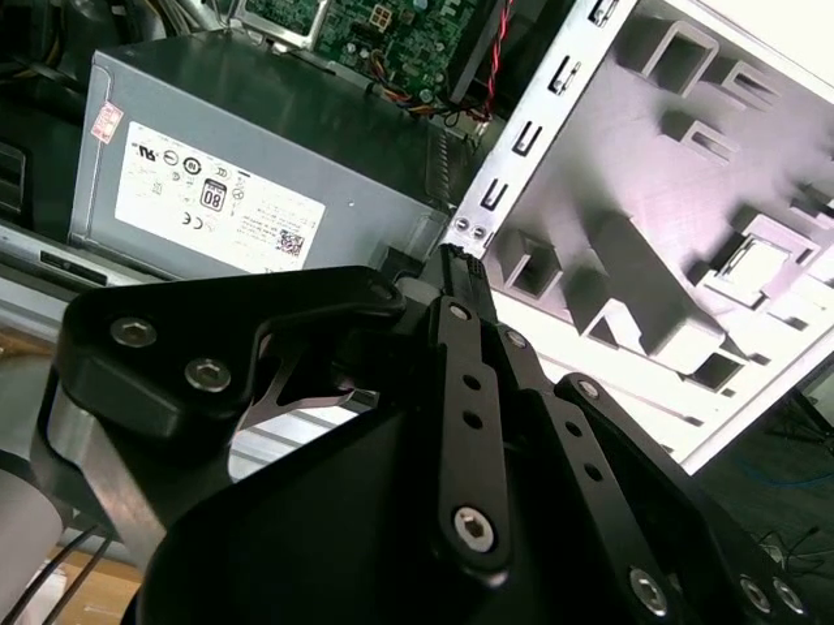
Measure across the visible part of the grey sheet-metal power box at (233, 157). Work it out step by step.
Actual span ≈ 14.8 cm
Opposite edges: (85, 138), (454, 187)
Apparent span = √((454 − 85)² + (187 − 138)²) = 372 px
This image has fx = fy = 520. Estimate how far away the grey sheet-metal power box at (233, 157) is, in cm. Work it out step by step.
Distance from the camera = focal length × actual span / apparent span = 520 × 14.8 / 372 = 20.7 cm
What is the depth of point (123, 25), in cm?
29.9
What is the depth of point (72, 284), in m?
0.216
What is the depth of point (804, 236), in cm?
35.4
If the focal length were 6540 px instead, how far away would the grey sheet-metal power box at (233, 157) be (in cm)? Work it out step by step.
Distance from the camera = focal length × actual span / apparent span = 6540 × 14.8 / 372 = 260.2 cm
